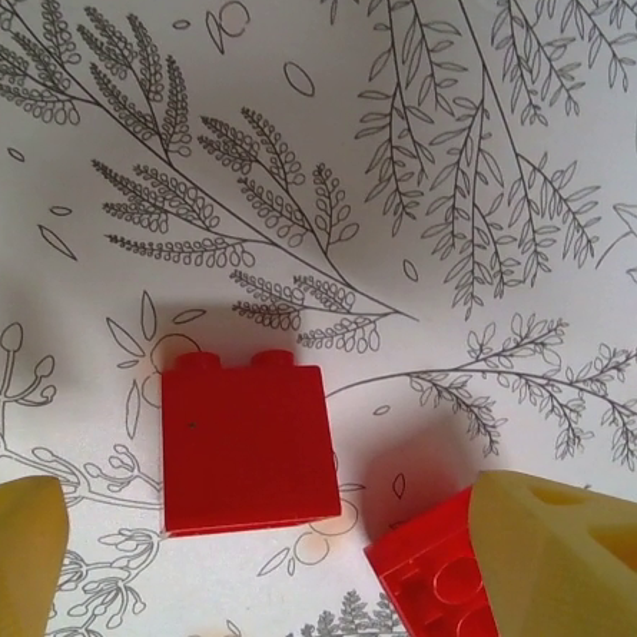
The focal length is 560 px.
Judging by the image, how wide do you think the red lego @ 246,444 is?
1.3 inches.

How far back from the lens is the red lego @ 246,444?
4.1 inches.

